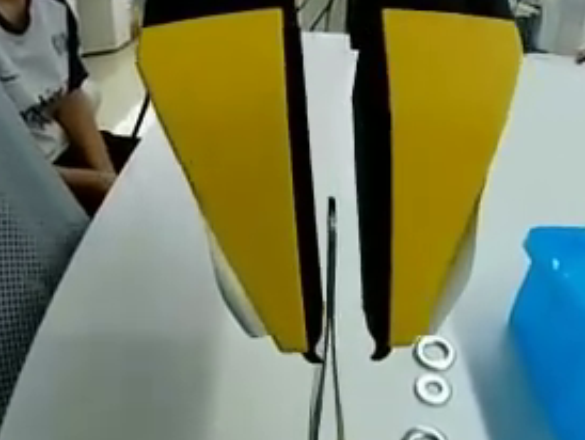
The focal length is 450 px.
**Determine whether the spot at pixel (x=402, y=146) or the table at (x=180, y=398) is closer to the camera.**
The spot at pixel (x=402, y=146)

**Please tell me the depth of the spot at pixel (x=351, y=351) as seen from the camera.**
189 millimeters

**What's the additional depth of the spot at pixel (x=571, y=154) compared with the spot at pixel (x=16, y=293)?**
156 millimeters

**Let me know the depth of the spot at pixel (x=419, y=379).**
175 millimeters

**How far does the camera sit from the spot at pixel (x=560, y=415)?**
142 millimeters

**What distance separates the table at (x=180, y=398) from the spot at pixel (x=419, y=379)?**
100 millimeters

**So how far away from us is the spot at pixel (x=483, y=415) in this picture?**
159 millimeters

